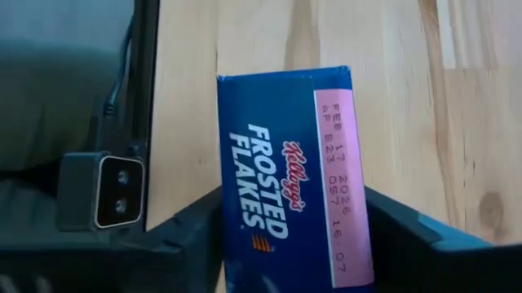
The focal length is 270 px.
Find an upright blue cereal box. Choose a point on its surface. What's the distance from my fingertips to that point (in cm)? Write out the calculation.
Where the fingertips would meet: at (291, 191), depth ≈ 10.9 cm
Upright blue cereal box: at (285, 172), depth ≈ 7.1 cm
Ahead = object depth - fingertip depth = 7.1 - 10.9 = -3.8 cm
Right of the fingertips ≈ -0.5 cm
Down from the fingertips ≈ -1.2 cm
Straight-line distance = sqrt(ahead^2 + right^2 + down^2) = sqrt((-3.8)^2 + (-0.5)^2 + (-1.2)^2) = 4.0 cm
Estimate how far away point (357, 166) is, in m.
0.070
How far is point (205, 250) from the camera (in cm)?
7.1
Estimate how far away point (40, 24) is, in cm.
22.4
